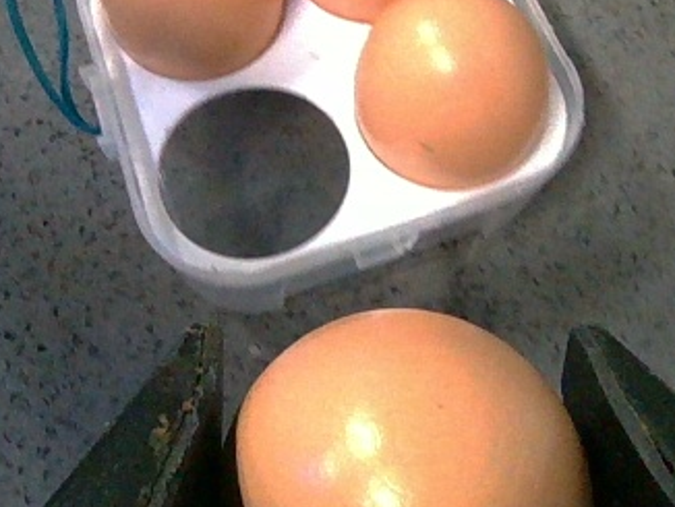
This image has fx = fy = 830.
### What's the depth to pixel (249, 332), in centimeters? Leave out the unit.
20

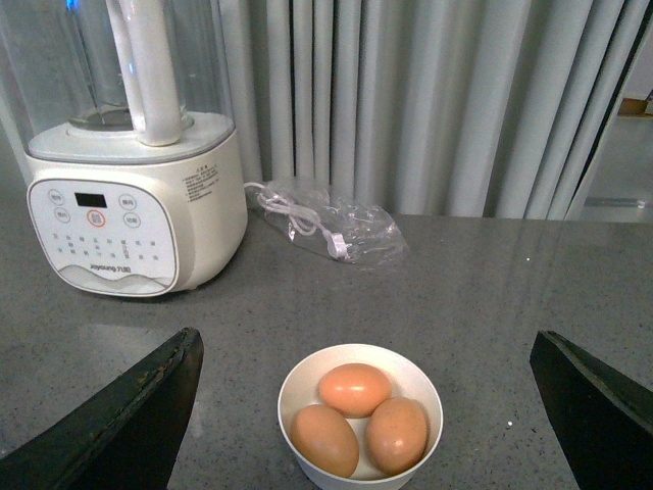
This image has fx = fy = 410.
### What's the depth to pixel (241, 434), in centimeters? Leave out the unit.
32

